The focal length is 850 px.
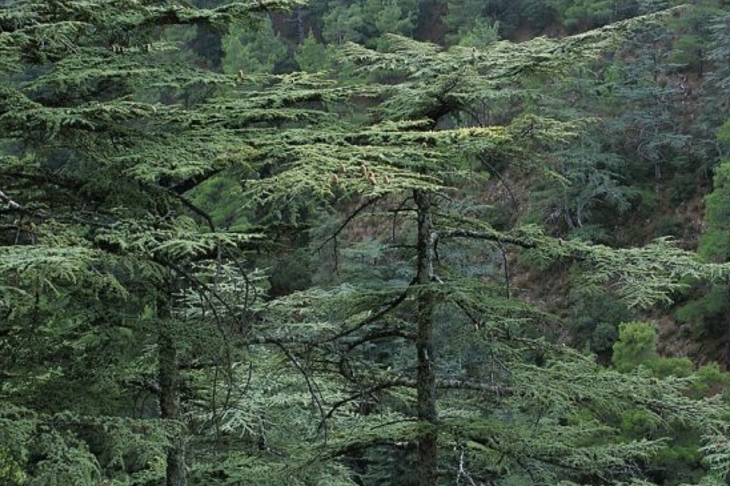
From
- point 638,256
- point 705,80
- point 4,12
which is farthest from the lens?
point 705,80

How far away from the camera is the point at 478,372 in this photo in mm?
9525

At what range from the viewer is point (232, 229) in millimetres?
6726

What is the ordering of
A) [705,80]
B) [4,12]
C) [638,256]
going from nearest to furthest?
[4,12]
[638,256]
[705,80]

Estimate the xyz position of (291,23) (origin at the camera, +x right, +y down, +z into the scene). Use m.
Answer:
(-4.10, -12.27, 47.41)

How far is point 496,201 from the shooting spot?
35.3m

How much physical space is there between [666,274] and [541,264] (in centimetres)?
115

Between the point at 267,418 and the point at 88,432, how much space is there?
13.6 feet

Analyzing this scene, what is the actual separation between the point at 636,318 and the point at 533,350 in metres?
21.1

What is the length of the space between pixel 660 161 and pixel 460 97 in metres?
24.4

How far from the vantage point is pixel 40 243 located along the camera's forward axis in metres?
5.55

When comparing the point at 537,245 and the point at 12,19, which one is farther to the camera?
the point at 537,245

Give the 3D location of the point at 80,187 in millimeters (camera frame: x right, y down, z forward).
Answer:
(-2232, -444, 6830)

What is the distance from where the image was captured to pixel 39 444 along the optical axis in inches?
203

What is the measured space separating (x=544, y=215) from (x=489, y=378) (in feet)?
76.2

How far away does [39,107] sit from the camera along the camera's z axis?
6224 mm

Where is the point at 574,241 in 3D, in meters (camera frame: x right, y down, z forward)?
(1.81, -0.01, 7.26)

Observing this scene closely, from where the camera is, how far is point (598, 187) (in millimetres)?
28424

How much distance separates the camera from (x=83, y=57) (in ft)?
21.6

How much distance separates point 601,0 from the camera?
110ft

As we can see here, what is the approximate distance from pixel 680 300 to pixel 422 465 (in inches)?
849
